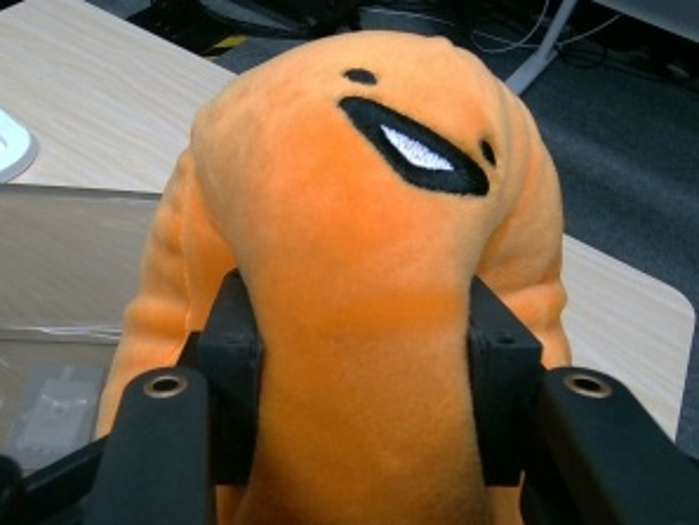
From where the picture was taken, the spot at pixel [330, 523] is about 74 mm away.
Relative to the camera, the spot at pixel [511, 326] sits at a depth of 80 mm.
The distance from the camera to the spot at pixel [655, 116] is 1853 mm.
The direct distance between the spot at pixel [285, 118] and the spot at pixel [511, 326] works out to 47 mm.
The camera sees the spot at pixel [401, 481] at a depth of 74 mm.
